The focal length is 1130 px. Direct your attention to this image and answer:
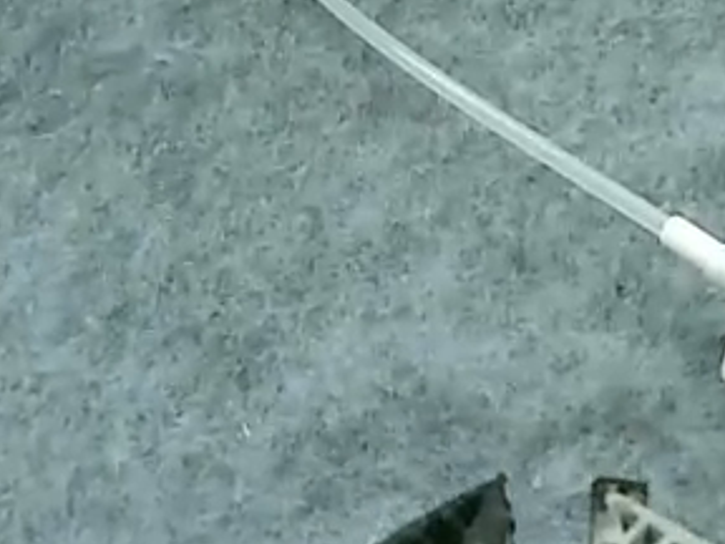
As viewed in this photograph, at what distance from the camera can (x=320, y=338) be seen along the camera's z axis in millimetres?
180

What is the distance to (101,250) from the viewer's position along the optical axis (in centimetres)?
20.6

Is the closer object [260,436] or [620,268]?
[620,268]

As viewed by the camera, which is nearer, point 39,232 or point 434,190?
point 434,190

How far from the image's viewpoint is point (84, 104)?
0.22 metres

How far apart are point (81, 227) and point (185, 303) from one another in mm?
28

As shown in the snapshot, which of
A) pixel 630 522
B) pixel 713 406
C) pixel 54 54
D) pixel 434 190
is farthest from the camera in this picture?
pixel 54 54

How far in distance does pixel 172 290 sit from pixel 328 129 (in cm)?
3.8

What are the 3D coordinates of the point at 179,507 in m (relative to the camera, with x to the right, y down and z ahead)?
(-0.029, 0.037, 0.184)

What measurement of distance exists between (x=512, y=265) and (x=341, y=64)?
0.158ft

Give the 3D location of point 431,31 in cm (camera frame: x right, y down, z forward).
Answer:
(1.1, -3.8, 18.5)

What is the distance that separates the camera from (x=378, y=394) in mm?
172

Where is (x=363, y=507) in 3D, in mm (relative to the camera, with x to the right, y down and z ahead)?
(0, 35, 168)

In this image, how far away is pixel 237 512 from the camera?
0.586 ft

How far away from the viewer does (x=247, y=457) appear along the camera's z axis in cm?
18.1

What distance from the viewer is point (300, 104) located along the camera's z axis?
0.635 ft

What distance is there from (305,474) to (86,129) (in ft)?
0.26

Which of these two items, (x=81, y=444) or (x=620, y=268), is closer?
(x=620, y=268)

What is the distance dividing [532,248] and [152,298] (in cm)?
6.8

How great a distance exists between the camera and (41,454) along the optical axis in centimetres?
20.1

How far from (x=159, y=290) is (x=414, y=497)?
0.06m

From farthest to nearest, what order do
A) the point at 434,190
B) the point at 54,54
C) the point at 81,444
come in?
1. the point at 54,54
2. the point at 81,444
3. the point at 434,190

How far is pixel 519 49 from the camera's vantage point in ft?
0.58
